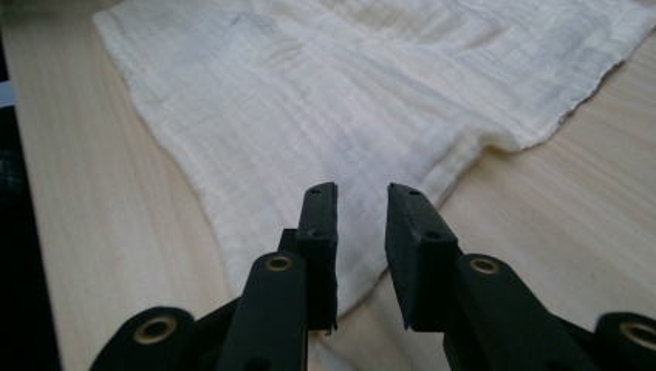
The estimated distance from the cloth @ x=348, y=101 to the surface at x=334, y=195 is 0.102 meters.
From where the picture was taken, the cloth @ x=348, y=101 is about 0.187 meters away.
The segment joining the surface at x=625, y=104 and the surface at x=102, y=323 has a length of 0.257 meters.
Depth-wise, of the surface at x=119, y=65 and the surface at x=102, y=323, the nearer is the surface at x=102, y=323.
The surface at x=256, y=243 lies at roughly 0.147 meters from the camera.
